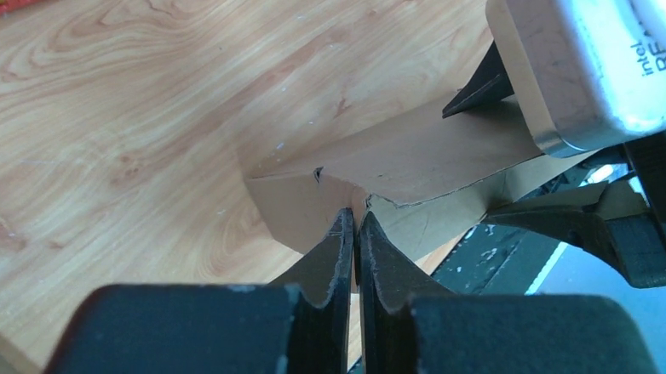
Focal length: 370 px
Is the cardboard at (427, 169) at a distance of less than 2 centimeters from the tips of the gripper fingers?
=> no
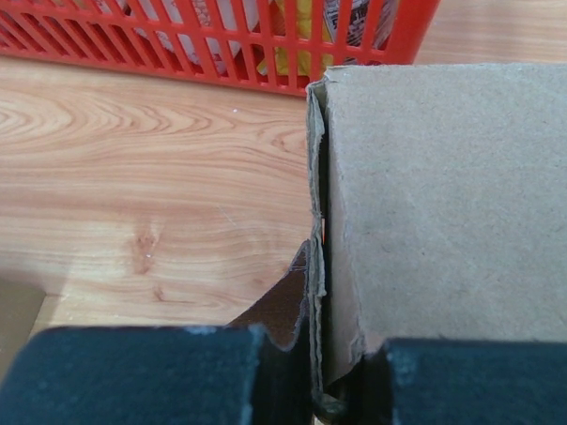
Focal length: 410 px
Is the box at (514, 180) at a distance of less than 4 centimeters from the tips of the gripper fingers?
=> no
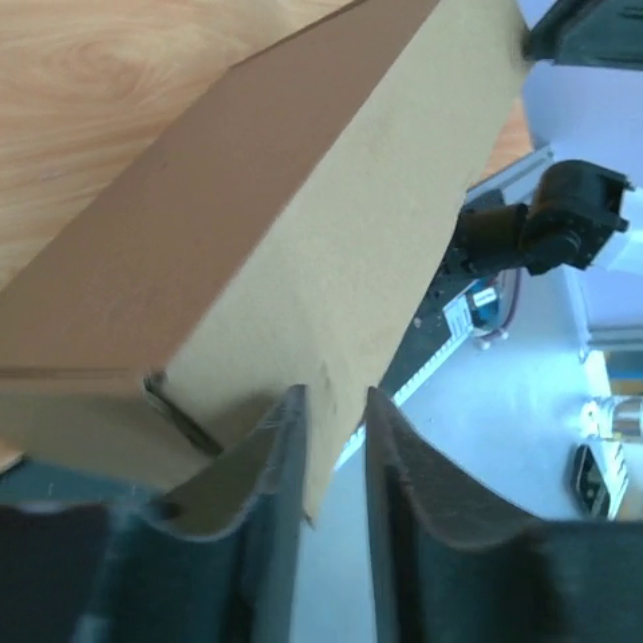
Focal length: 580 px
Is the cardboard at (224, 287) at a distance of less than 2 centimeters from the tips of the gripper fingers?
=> no
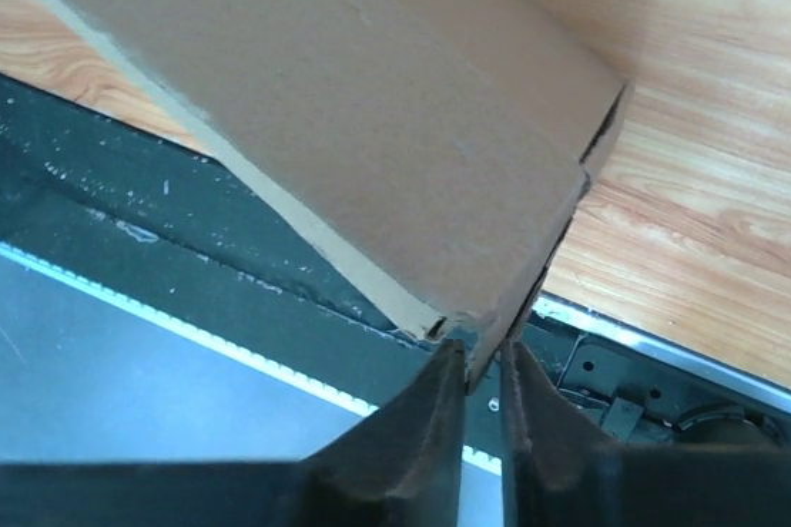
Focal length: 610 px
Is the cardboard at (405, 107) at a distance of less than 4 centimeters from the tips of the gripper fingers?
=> no
